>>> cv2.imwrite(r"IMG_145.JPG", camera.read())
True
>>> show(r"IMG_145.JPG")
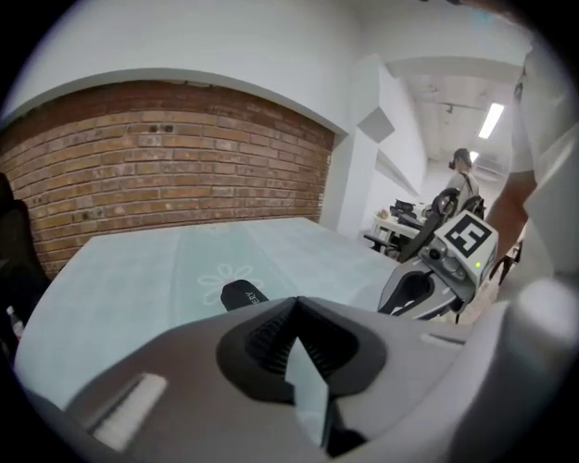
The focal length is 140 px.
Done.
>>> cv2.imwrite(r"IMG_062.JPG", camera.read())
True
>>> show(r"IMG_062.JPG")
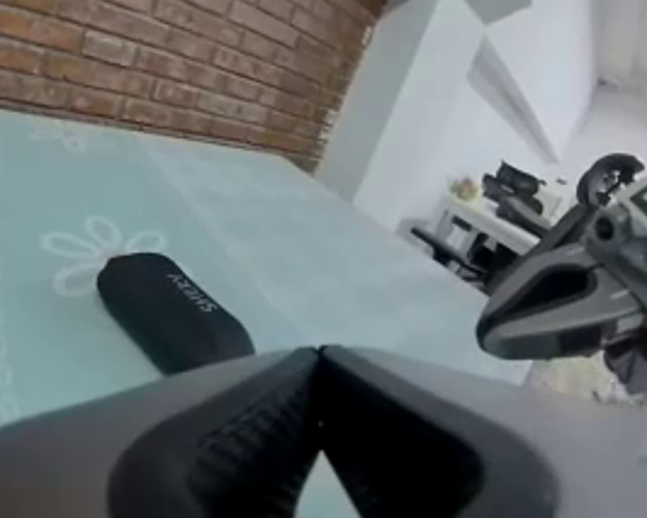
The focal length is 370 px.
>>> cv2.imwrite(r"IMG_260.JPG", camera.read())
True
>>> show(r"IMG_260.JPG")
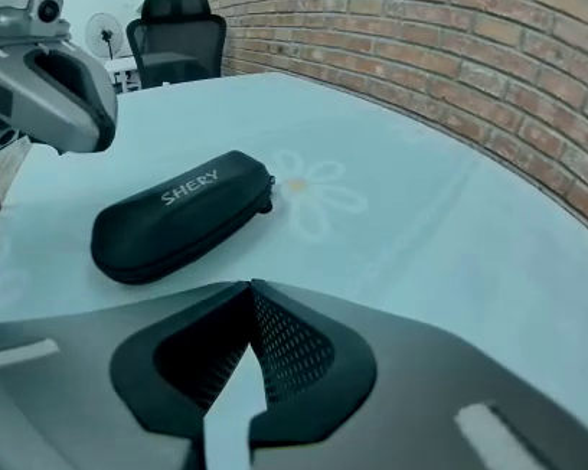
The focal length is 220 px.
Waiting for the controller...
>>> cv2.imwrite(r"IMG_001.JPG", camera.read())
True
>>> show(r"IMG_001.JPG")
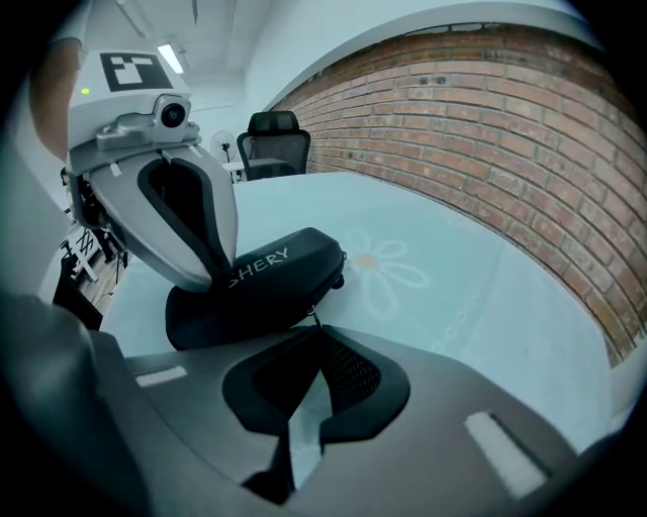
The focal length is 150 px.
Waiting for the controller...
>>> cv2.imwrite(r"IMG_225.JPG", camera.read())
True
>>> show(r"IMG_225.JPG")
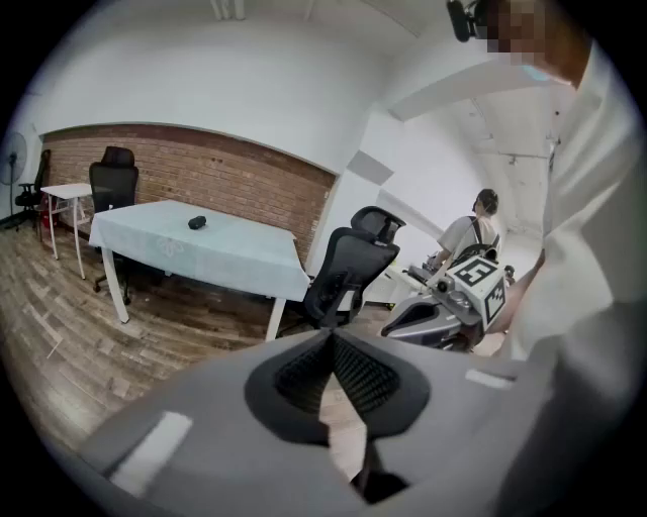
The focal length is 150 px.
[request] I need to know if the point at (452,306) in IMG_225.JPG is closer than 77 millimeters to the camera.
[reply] No
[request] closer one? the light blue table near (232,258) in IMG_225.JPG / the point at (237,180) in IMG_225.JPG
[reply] The light blue table near (232,258) in IMG_225.JPG, I think.
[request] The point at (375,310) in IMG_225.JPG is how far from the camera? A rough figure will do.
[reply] Its depth is about 2160 millimeters.
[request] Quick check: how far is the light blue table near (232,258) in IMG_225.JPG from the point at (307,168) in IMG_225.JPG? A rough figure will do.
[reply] Around 1116 millimeters, point to point.
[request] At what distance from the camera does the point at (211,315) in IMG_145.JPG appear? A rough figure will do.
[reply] Looks like 223 millimeters.
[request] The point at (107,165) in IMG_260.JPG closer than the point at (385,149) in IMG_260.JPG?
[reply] Yes
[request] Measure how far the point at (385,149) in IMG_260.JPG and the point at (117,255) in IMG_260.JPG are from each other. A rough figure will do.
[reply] Estimated: 385 millimeters.
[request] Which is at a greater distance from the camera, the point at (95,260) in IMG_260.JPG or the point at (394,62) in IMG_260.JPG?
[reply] The point at (394,62) in IMG_260.JPG is farther.
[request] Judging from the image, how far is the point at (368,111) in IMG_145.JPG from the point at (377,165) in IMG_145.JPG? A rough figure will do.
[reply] 1000 millimeters
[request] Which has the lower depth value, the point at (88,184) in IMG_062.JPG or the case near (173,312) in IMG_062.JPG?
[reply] Pretty sure it's the case near (173,312) in IMG_062.JPG.
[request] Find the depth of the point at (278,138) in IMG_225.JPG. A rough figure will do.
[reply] Somewhere near 1043 millimeters.
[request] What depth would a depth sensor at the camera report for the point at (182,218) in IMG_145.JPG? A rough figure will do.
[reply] Close to 592 millimeters.
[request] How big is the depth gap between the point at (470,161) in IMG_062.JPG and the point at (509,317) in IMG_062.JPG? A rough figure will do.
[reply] Depth difference is 2103 millimeters.
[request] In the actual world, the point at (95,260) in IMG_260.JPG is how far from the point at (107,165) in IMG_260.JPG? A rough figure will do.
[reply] That's roughly 193 millimeters.
